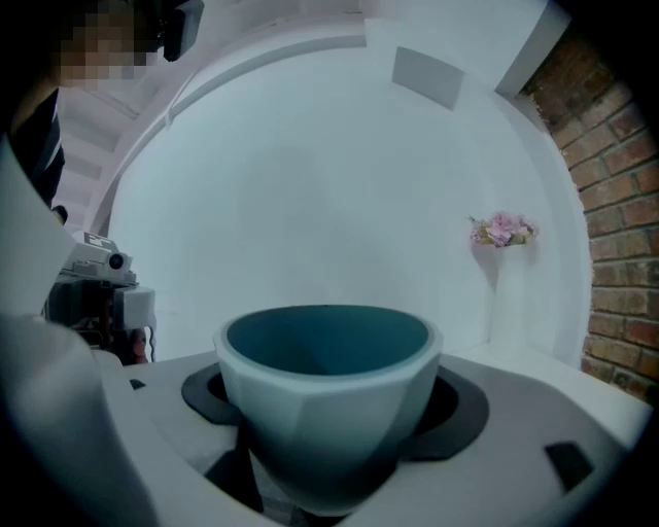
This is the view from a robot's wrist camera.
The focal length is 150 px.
The real-world distance between the surface at x=213, y=182 and the surface at x=263, y=148 is approximately 186 millimetres.
The distance between the lens and the surface at x=318, y=236 is 332 millimetres.
Measured from the camera, the surface at x=224, y=166 is 375 millimetres away.
